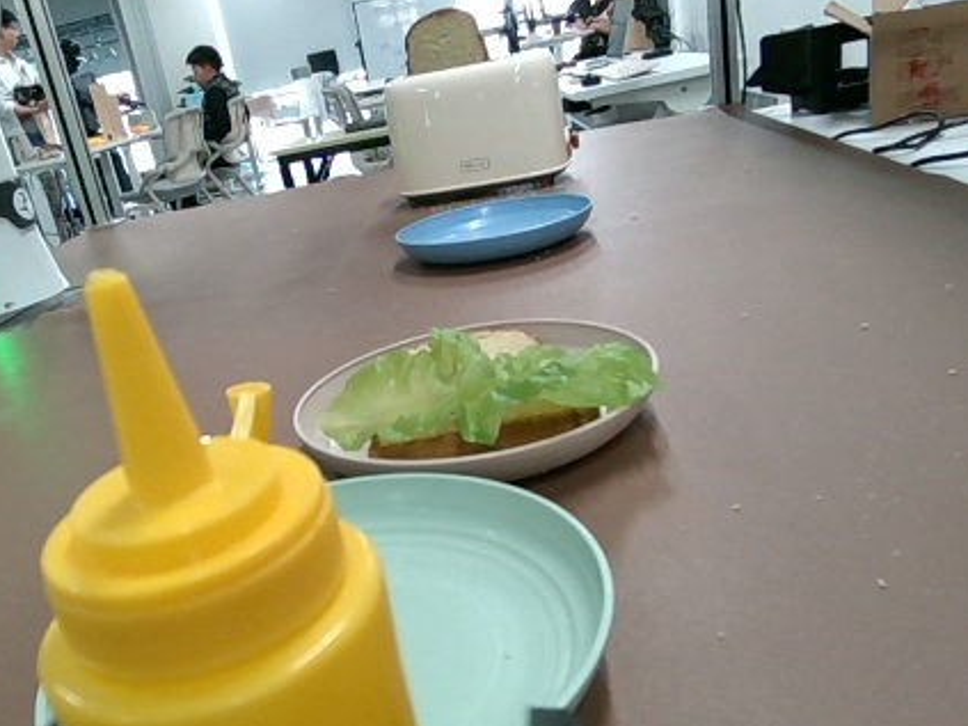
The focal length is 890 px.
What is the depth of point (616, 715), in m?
0.270
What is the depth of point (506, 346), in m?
0.526
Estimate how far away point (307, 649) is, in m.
0.103
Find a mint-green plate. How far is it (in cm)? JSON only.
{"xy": [502, 601], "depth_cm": 32.6}
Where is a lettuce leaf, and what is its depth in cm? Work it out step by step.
Pixel: (447, 388)
Edge pixels: (342, 391), (655, 376)
Apparent span = √((655 − 342)² + (391 − 376)²) = 313 px
Physical span ≈ 15.6 cm
Depth = focal length × physical span / apparent span = 890 × 15.6 / 313 = 44.4 cm
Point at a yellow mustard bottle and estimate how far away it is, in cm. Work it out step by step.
Pixel: (223, 674)
Edge pixels: (42, 675), (384, 591)
Apparent span = √((384 − 42)² + (675 − 591)²) = 352 px
Physical span ≈ 4.3 cm
Depth = focal length × physical span / apparent span = 890 × 4.3 / 352 = 10.9 cm
